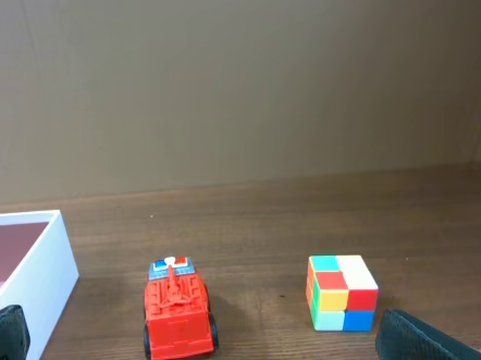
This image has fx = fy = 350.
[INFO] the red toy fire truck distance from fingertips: 19.3 cm
